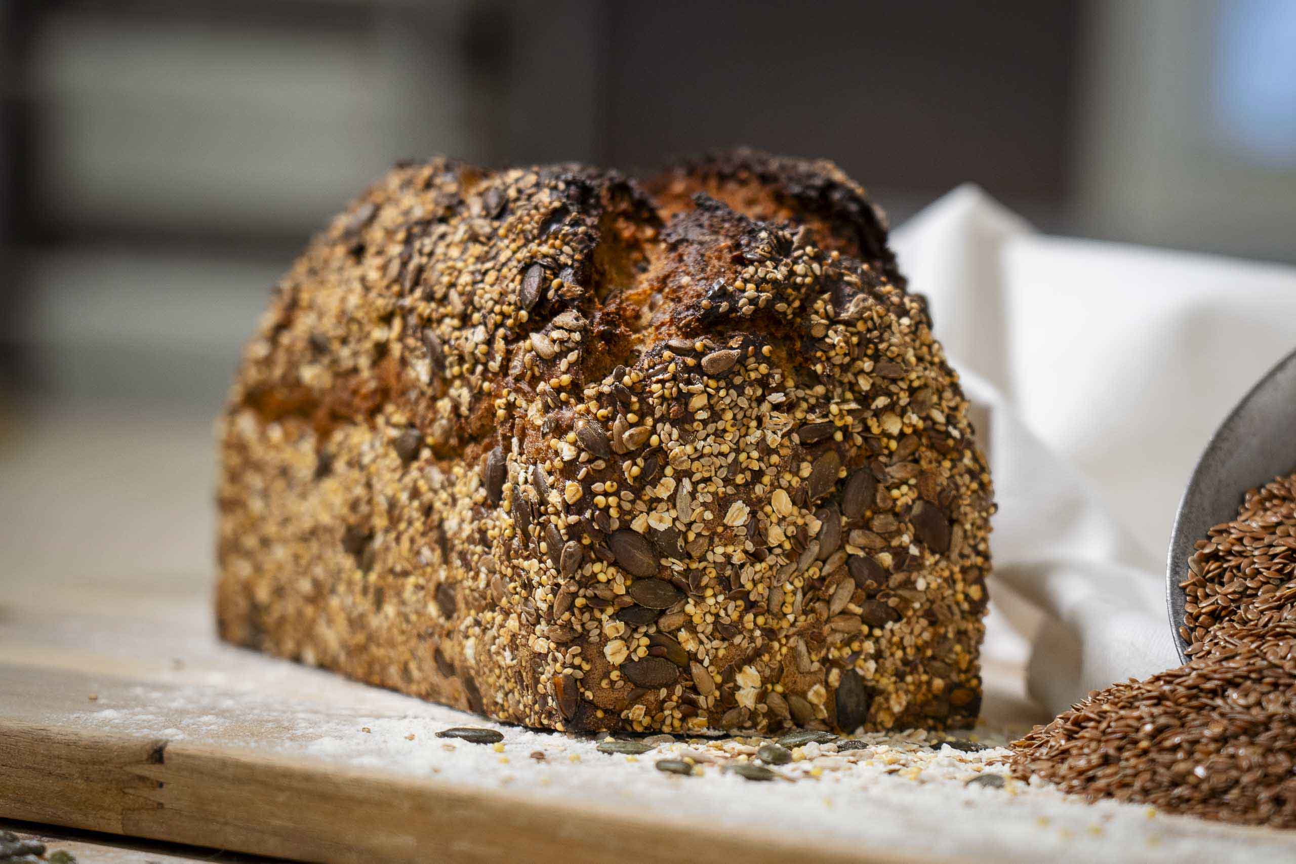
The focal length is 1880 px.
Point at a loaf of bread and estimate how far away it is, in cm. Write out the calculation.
Location: (612, 456)
Opposite edges: (230, 411), (988, 501)
Size in pixels = √((988 - 230)² + (501 - 411)²) = 763 px
Real size ≈ 16.5 cm
Depth = focal length · real size / size in pixels = 1880 · 16.5 / 763 = 40.7 cm
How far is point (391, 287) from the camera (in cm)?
44.4
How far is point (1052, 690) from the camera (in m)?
0.444
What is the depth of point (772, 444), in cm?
39.3
